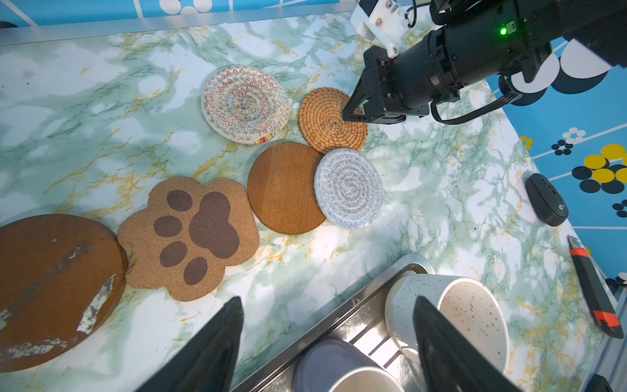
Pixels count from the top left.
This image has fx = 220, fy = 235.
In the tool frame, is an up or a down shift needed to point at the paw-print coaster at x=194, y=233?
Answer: Down
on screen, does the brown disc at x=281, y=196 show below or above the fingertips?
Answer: Above
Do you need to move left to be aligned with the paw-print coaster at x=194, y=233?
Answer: Yes
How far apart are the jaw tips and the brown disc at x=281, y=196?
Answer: 7.1 inches
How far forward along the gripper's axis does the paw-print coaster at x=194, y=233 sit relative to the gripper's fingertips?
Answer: 4.7 inches
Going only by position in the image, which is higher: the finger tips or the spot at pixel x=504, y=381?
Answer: The finger tips
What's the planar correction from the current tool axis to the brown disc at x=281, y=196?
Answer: Left by 2.0 inches; down by 1.7 inches
